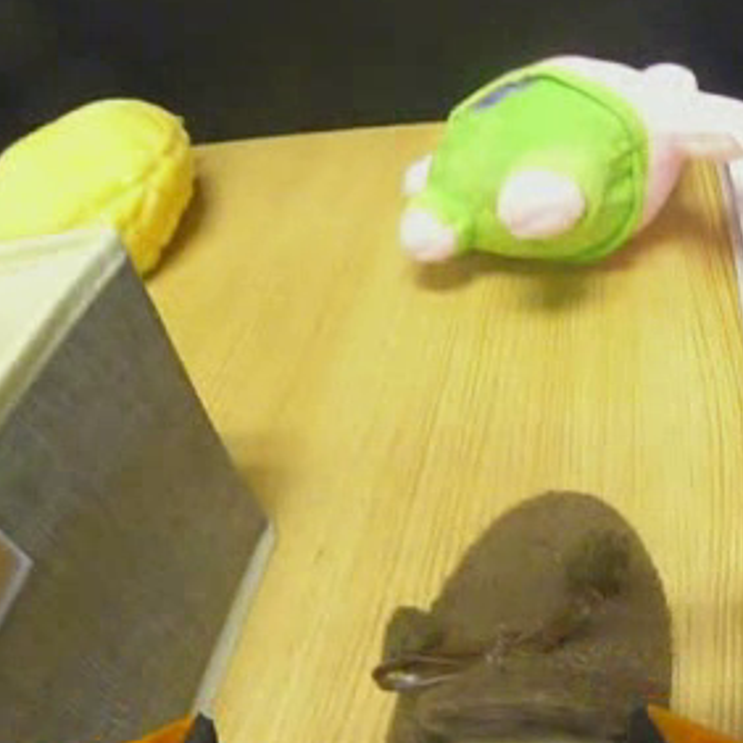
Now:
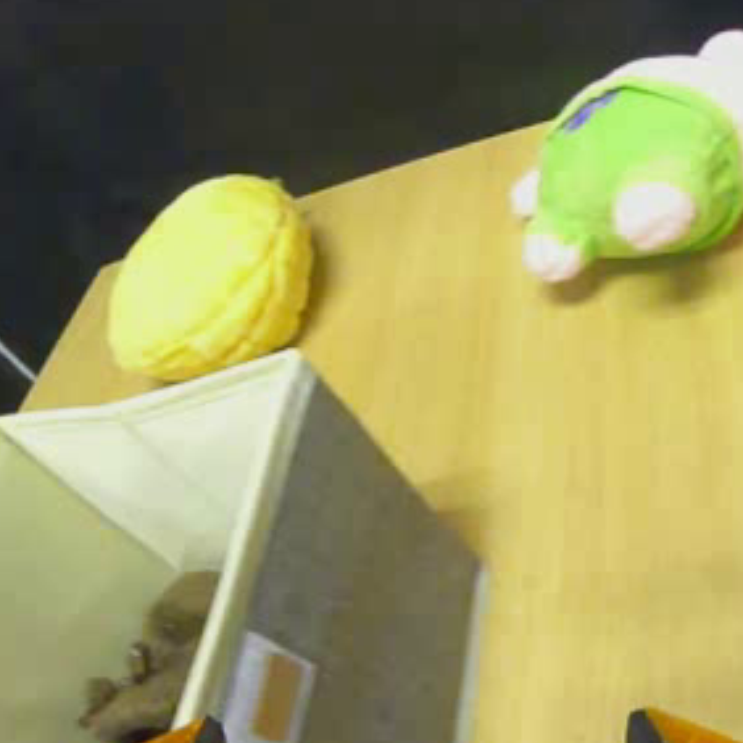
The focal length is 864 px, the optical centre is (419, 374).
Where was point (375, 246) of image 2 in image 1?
[257, 201]
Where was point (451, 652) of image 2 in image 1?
[210, 609]
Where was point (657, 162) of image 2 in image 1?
[557, 152]
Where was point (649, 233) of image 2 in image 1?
[530, 220]
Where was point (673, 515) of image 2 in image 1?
[482, 512]
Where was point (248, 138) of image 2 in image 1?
[167, 80]
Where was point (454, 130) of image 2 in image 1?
[371, 111]
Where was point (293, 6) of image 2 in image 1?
out of view
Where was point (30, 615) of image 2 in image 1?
out of view
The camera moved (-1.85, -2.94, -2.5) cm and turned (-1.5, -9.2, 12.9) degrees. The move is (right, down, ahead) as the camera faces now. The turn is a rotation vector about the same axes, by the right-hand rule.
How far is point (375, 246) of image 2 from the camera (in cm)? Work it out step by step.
Same point in image 1: (257, 201)
Lens distortion: too large to triangulate
Depth by eye ≈ 64.8 cm
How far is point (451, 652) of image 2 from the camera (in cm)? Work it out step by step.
Same point in image 1: (210, 609)
Lens distortion: too large to triangulate
Depth by eye ≈ 34.1 cm
